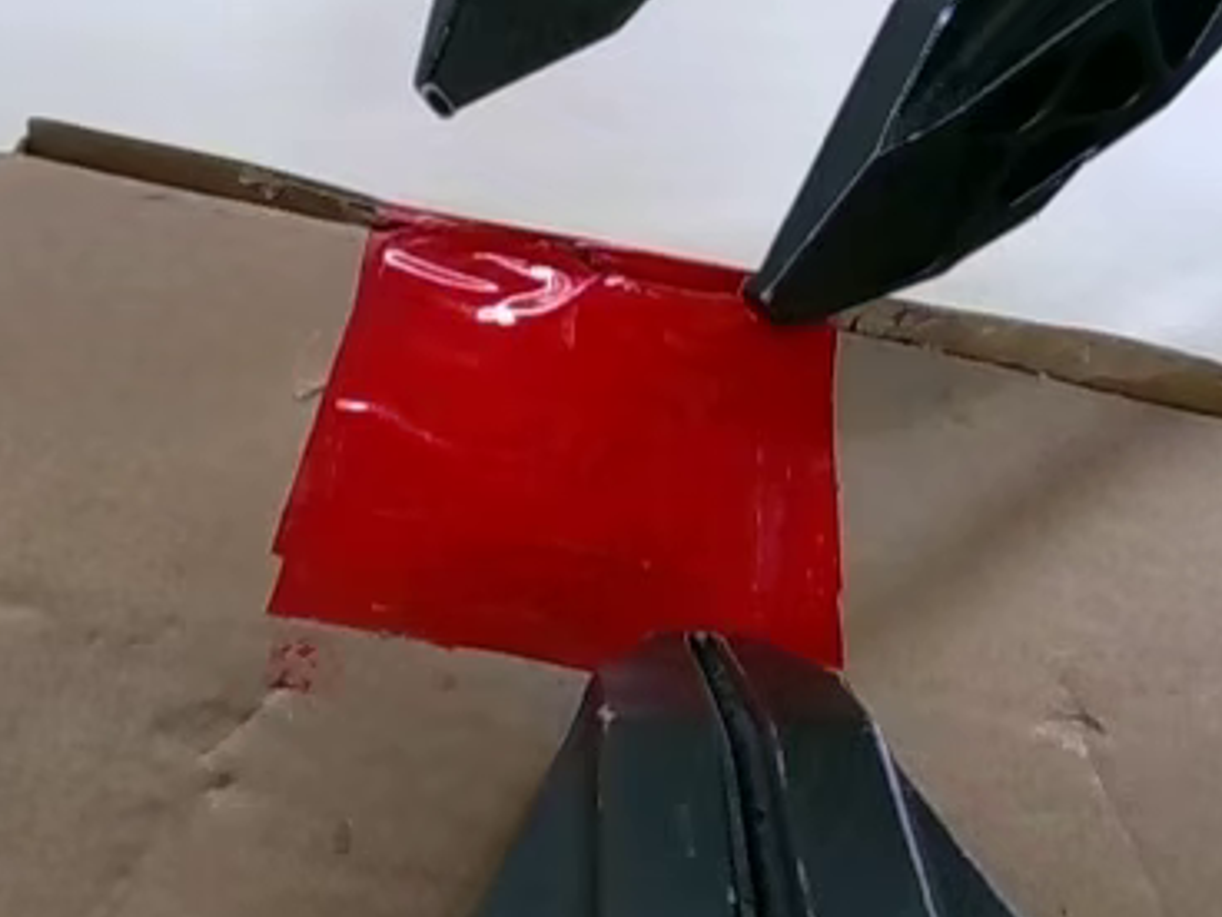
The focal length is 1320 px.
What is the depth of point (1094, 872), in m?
0.099
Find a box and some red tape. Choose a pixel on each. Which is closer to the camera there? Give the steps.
Box: pixel (18, 875), depth ~ 8.7 cm
Red tape: pixel (569, 456), depth ~ 11.5 cm
Comparison: 8.7 < 11.5
Closer to the camera: box
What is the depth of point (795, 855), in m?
0.064
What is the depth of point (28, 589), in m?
0.101
